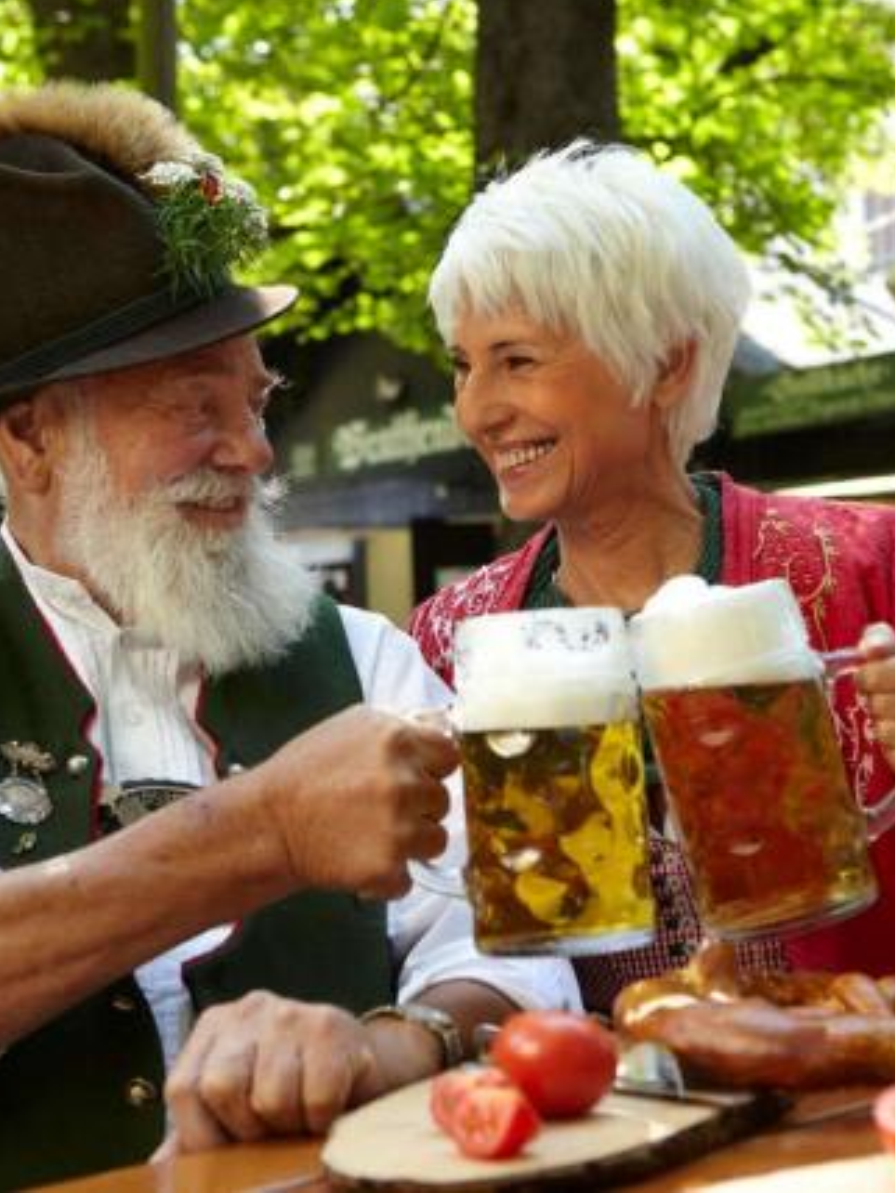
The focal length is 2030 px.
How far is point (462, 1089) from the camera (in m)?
1.380
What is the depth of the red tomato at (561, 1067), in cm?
141.3
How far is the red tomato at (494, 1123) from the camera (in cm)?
133.5
